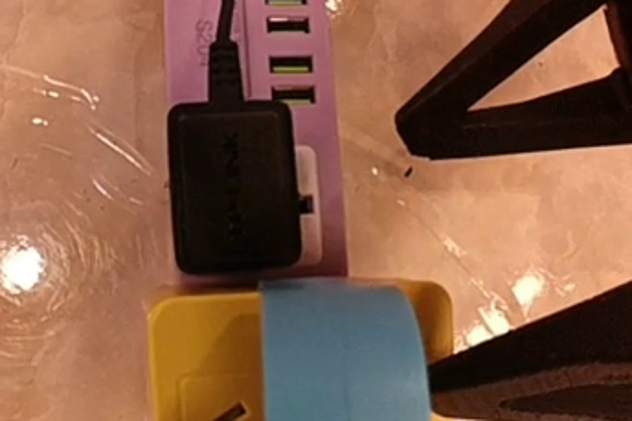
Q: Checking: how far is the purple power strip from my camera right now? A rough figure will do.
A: Depth: 17 centimeters.
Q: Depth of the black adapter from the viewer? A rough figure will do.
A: 13 centimeters, roughly.
